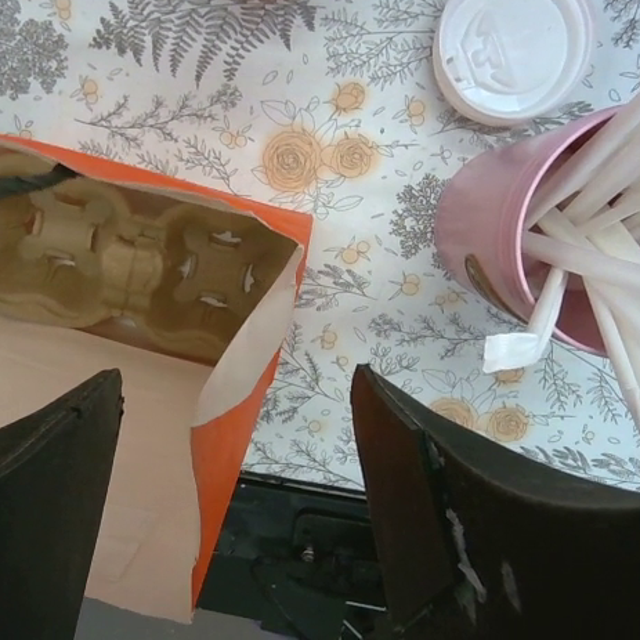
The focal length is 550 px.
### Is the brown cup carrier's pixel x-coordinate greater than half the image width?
No.

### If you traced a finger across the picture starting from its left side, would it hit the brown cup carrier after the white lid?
No.

